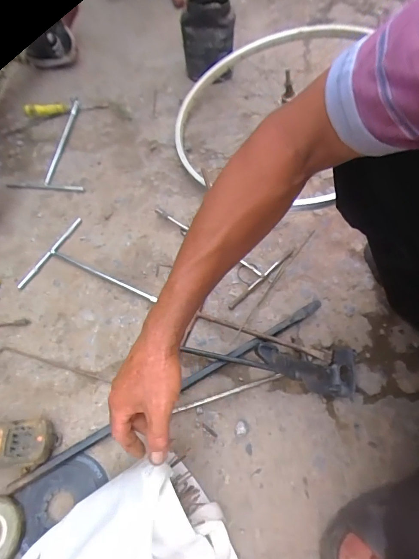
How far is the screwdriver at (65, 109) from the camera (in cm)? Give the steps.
Edge pixels: (23, 107), (107, 107)
Real size across the line of sight ≈ 21.7 cm
Apparent size = 107 - 23 = 84 px
Focal length ≈ 330 px
Distance from the camera = focal length · real size / apparent size = 330 · 21.7 / 84 = 85.2 cm
